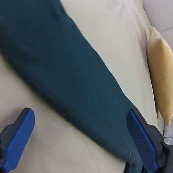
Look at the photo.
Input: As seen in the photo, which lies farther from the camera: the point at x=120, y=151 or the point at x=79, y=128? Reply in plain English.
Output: The point at x=120, y=151.
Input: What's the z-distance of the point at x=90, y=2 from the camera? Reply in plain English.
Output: 242 mm from the camera.
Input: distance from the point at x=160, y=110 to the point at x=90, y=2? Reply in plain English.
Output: Somewhere around 624 mm.
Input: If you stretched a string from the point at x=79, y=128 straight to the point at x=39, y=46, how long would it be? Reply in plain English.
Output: Around 93 mm.
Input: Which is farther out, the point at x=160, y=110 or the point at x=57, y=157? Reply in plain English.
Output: The point at x=160, y=110 is deeper.
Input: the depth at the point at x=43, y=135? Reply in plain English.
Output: About 121 mm from the camera.
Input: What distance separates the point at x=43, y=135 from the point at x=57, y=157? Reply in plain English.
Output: Straight line: 25 mm.
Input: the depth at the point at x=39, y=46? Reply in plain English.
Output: Somewhere near 133 mm.
